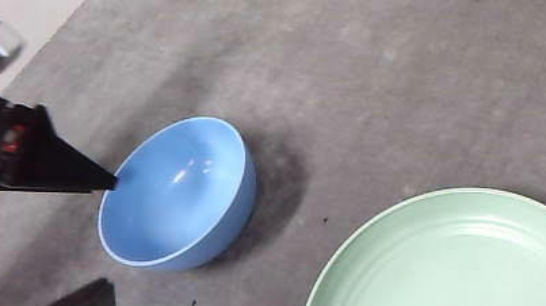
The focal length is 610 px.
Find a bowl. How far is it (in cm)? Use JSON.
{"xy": [179, 206], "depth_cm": 52.1}
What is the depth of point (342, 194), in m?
0.471
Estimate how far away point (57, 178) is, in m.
0.463
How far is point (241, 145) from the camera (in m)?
0.466
